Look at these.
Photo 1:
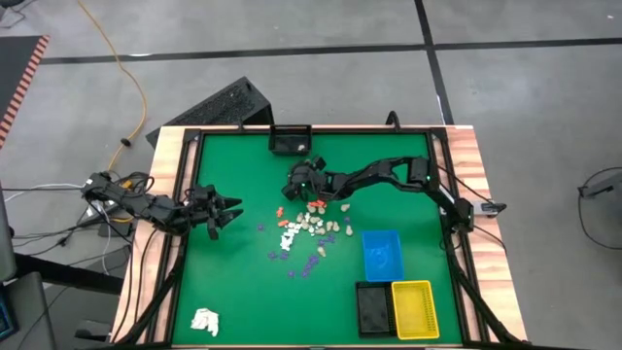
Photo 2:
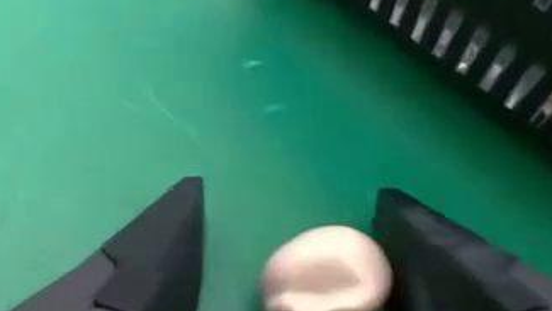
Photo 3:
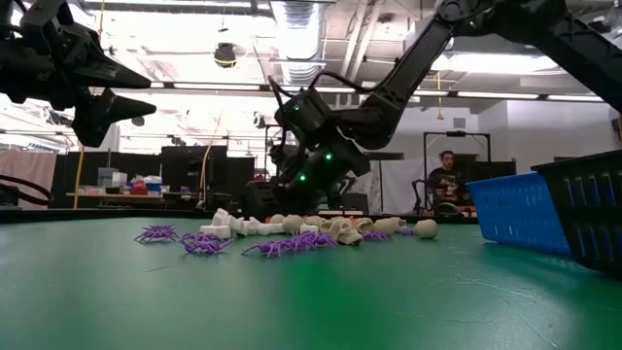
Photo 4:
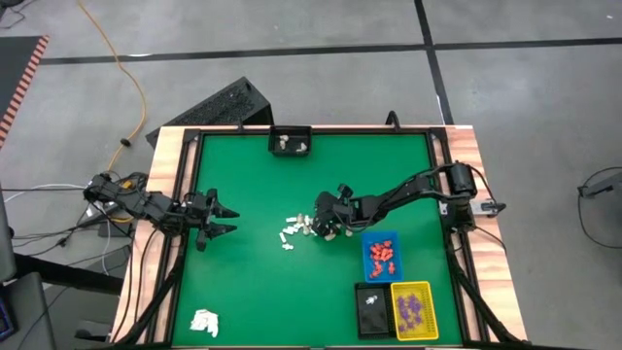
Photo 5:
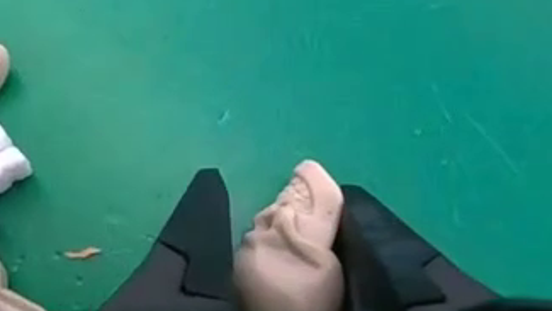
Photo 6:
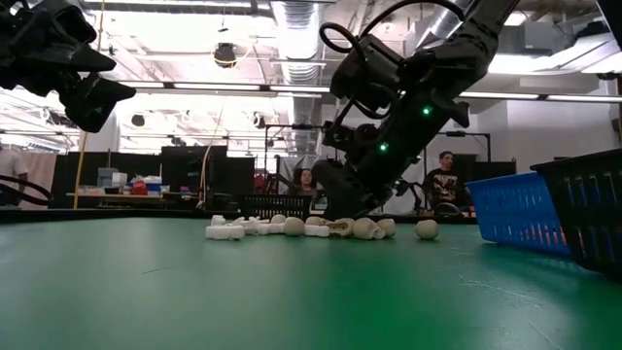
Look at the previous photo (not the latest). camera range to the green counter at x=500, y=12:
127 millimeters
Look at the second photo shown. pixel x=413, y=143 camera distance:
130 millimeters
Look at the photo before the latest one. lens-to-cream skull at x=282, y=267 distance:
88 millimeters
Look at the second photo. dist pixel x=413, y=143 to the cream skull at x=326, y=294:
52 millimeters
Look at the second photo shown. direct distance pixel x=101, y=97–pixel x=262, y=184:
40 millimeters
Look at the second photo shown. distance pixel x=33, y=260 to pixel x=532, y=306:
79 millimeters
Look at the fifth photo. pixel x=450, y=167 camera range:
112 millimeters
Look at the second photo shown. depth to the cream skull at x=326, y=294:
92 millimeters
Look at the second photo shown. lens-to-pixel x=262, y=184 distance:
116 millimeters
